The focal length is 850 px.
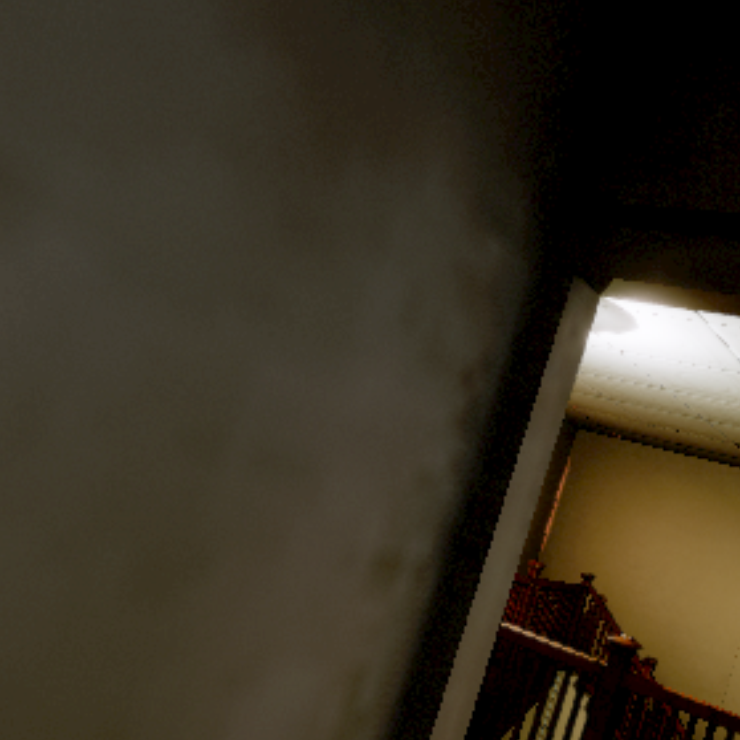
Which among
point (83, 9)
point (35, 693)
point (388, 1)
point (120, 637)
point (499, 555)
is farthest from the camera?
point (499, 555)

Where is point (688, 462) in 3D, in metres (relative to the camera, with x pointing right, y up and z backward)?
(3.94, -1.14, -9.96)

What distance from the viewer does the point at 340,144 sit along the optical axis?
1524 mm

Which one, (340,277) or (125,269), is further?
(340,277)

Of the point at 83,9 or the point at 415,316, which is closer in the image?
the point at 83,9

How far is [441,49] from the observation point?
1.66 metres

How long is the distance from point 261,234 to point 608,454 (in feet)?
32.5

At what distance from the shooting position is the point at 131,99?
1261 millimetres

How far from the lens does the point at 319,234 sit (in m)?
1.52

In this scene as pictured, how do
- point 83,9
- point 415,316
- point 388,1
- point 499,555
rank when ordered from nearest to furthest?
point 83,9
point 388,1
point 415,316
point 499,555

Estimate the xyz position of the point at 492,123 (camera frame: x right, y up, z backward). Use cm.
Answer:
(26, 50, -180)

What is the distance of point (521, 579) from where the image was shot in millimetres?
7851

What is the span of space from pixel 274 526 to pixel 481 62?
3.23ft

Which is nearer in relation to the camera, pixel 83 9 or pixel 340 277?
pixel 83 9

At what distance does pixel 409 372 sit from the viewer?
5.71 feet

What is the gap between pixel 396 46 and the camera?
158cm

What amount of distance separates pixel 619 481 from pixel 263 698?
31.4ft

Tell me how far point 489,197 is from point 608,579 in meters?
9.29

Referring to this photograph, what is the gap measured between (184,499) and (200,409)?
0.14m

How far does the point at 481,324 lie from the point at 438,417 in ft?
0.76

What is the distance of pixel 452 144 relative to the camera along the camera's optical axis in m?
1.72

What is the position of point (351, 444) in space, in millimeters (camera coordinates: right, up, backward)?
(-26, -145, -1653)

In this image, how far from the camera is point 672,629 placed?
9.46 meters
